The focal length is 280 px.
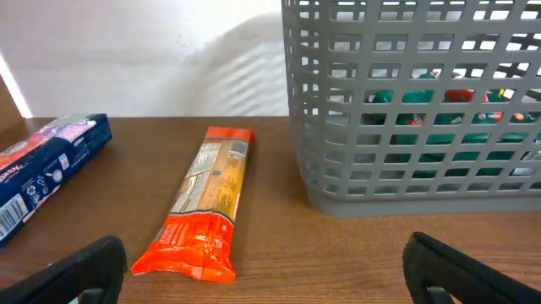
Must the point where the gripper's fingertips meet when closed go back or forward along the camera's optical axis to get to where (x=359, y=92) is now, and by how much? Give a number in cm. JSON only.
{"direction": "forward", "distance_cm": 13.4}

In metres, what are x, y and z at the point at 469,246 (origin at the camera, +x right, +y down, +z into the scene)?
(0.224, 0.105, 0.305)

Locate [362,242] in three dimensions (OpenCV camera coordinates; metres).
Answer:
(0.104, 0.102, 0.311)

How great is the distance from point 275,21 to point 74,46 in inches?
16.04

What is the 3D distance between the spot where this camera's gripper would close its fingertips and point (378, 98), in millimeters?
201

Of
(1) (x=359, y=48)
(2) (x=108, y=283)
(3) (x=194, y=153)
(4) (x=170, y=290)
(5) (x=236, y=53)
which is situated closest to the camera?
(2) (x=108, y=283)

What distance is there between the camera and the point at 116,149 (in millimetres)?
495

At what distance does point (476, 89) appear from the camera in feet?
0.751

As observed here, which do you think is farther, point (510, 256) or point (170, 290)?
point (510, 256)

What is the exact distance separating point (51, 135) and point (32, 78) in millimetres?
291

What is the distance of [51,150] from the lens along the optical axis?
0.373 m

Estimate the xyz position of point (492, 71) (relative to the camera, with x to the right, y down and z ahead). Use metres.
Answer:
(0.179, -0.066, 0.219)

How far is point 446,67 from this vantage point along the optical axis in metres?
0.218

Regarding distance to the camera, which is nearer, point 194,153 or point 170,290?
point 170,290

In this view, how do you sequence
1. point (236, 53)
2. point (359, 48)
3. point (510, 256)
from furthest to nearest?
point (236, 53)
point (510, 256)
point (359, 48)

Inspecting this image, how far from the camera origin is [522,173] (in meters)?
0.303

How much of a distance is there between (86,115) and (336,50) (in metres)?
0.455

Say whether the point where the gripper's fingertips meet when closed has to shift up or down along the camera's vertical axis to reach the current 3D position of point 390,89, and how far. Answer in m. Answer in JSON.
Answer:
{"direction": "up", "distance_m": 0.087}

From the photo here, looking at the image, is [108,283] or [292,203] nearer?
[108,283]

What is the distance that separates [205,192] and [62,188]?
0.767ft

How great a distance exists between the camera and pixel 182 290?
0.858 ft

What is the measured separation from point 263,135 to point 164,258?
321 mm

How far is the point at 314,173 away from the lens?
1.037 ft

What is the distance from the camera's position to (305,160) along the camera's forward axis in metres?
0.320

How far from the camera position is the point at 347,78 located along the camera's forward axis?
0.226 metres

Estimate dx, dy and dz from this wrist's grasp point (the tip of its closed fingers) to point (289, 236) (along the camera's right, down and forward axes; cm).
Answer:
(2.3, 6.4, 22.6)

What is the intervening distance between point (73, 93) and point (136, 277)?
51.1 centimetres
